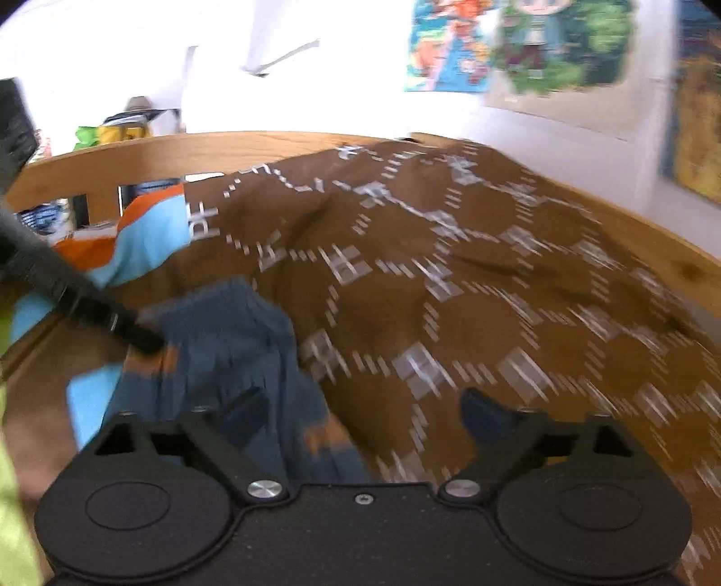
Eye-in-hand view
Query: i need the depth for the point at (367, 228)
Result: About 263 mm.
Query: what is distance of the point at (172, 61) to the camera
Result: About 1264 mm.
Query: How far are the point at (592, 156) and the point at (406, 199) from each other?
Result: About 302 mm.
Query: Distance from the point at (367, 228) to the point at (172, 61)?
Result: About 1993 mm.
